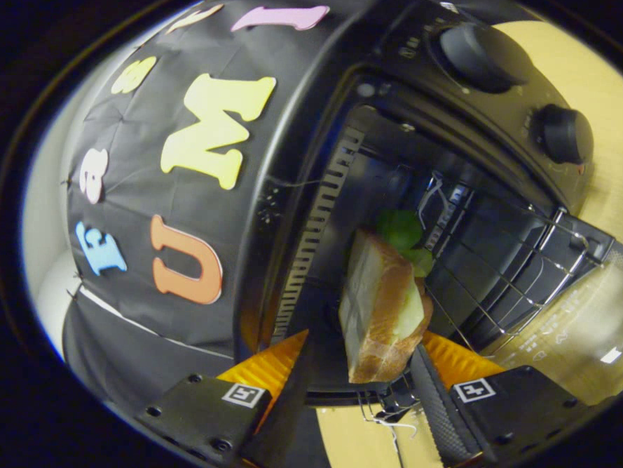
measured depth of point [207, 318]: 0.722 metres
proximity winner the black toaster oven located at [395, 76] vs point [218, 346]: the black toaster oven located at [395, 76]
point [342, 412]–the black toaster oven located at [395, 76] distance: 0.487 metres
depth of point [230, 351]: 0.763 metres
